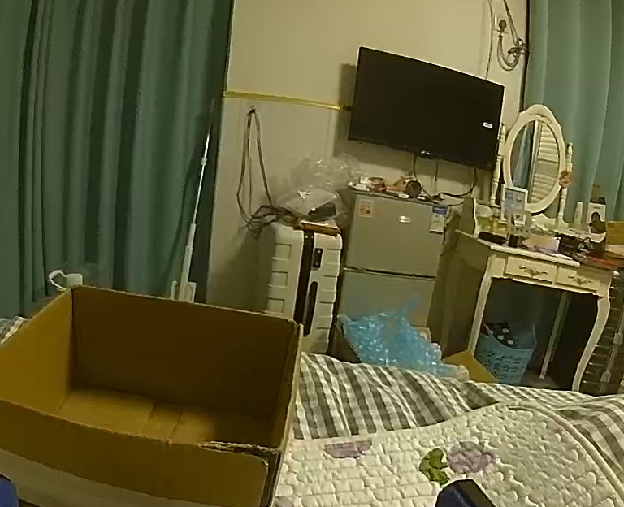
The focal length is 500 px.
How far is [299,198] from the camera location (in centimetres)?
190.7

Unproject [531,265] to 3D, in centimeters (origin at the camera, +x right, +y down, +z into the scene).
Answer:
(94.1, 2.0, 200.2)

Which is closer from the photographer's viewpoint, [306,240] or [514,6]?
[306,240]

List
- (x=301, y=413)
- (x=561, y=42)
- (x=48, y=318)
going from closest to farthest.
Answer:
(x=48, y=318) < (x=301, y=413) < (x=561, y=42)

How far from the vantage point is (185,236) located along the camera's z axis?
2190 mm

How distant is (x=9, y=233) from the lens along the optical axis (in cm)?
190.7

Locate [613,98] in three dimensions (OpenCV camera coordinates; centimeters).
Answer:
(165.7, -89.3, 229.1)

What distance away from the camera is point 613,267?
2.048 m

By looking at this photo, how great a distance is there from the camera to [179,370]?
446mm

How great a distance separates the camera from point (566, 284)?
2.025 metres

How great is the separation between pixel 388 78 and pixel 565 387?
168.9cm

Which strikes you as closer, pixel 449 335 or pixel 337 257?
pixel 337 257

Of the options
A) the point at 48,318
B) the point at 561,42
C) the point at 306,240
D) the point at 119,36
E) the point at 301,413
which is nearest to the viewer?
the point at 48,318

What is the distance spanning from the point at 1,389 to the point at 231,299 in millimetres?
1960

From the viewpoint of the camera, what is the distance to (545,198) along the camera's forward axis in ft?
7.627

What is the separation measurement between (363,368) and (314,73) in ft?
5.874

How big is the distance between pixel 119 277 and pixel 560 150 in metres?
2.243

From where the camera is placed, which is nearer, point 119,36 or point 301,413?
point 301,413

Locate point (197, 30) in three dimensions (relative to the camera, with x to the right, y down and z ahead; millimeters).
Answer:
(-474, -1026, 2076)

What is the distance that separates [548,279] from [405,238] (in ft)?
2.255

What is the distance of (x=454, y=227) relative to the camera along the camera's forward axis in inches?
89.00

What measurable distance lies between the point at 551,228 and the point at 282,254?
4.340 ft

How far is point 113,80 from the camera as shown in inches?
79.99
